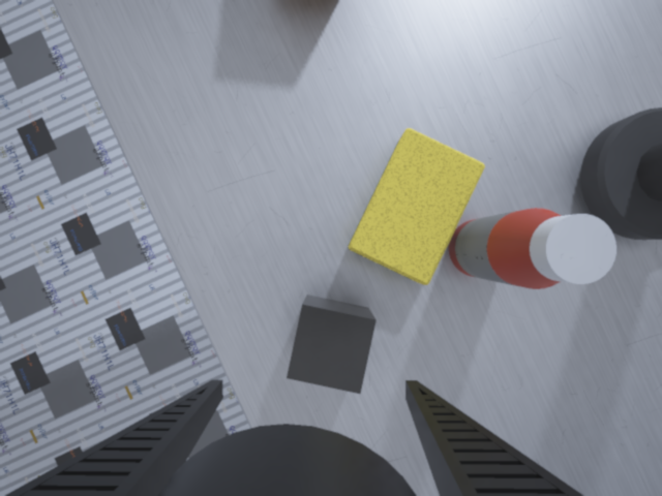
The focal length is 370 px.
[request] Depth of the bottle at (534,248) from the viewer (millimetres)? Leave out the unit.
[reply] 167
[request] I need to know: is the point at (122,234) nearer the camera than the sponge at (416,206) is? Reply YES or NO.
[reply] NO
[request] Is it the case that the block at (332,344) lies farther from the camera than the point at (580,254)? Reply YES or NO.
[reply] YES
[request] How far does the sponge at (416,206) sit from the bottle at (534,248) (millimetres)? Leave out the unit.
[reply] 87
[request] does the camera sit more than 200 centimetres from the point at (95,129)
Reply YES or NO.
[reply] NO
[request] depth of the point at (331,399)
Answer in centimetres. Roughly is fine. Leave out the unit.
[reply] 27
